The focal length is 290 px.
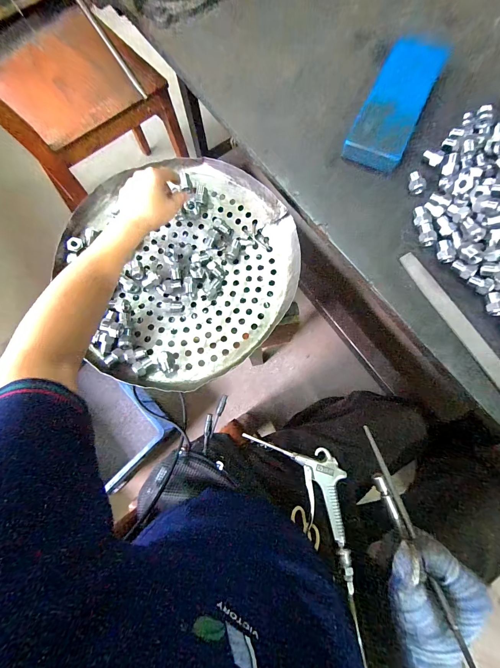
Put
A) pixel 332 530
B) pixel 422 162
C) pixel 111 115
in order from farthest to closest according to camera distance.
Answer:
pixel 111 115 → pixel 422 162 → pixel 332 530

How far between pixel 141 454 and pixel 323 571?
536mm

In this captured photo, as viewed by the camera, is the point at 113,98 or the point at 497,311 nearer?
the point at 497,311

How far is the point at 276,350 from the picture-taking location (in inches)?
38.93

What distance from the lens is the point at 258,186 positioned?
0.473 metres

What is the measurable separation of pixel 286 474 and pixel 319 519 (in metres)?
0.075

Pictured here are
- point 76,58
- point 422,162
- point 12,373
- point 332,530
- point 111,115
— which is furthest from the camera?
point 76,58

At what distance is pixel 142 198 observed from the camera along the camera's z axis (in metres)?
0.388

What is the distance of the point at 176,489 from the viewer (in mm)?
413

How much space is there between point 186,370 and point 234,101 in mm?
490

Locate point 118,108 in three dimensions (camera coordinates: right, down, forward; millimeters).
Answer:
(-317, -544, 697)

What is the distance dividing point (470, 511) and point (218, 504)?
354 millimetres

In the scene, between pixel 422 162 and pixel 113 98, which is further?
pixel 113 98

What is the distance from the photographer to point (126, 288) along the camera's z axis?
0.468 m

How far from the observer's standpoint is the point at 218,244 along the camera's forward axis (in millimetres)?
503

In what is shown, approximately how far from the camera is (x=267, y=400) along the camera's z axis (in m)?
0.972

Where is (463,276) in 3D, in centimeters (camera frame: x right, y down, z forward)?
(29.5, -8.0, 40.0)

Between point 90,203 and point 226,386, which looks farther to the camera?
point 226,386

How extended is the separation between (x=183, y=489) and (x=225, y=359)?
19.7 centimetres

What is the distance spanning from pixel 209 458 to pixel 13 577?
258 millimetres

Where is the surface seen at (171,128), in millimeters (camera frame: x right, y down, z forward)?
(-222, -579, 813)

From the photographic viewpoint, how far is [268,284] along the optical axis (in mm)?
469

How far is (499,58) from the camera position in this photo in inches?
20.34
